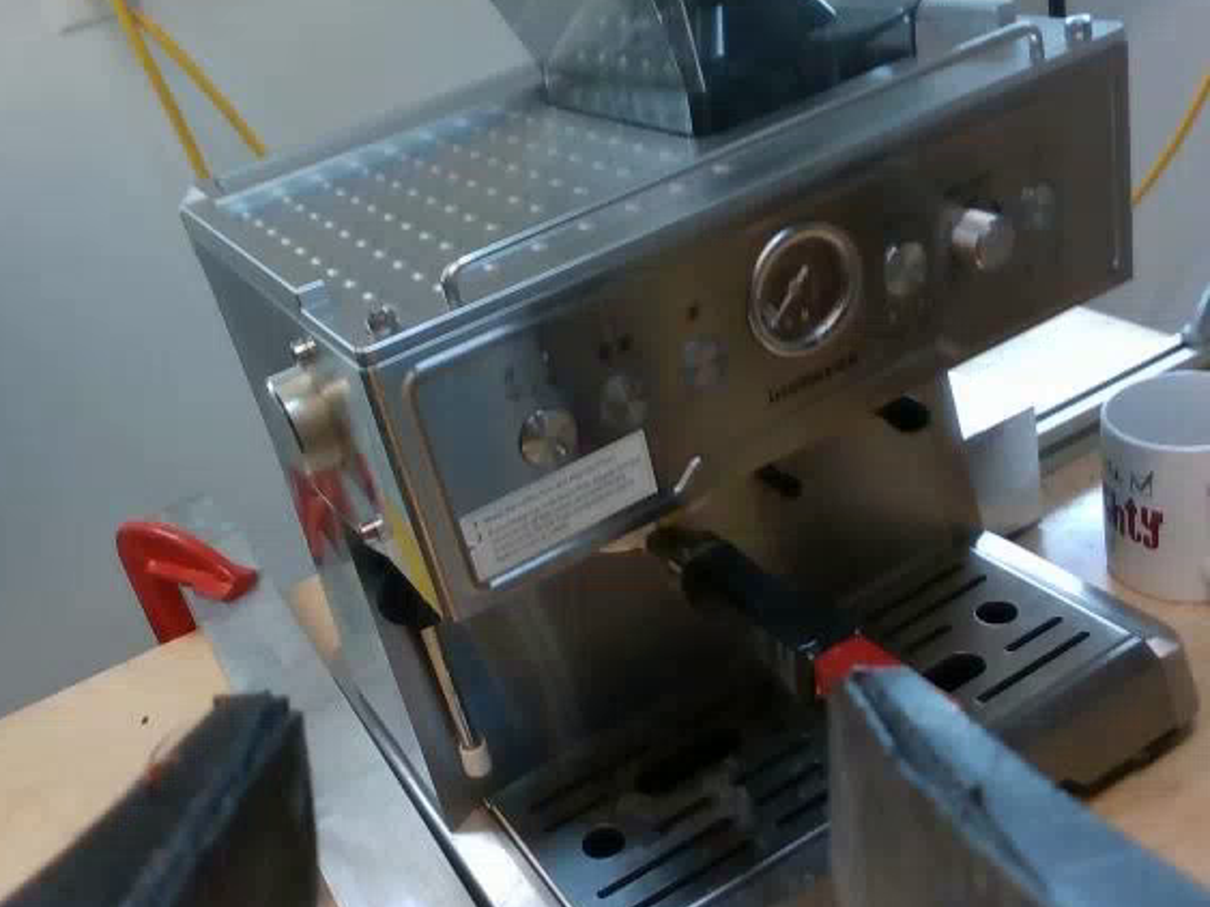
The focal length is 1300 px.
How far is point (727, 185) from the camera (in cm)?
42.4
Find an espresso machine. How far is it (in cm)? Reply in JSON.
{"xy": [695, 347], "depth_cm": 42.8}
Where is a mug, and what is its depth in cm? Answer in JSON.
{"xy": [1168, 486], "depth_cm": 64.9}
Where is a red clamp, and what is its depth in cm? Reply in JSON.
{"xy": [179, 572], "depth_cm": 83.8}
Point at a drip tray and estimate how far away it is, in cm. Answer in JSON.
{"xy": [1039, 648], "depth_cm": 59.4}
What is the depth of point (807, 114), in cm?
46.3
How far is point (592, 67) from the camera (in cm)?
53.0
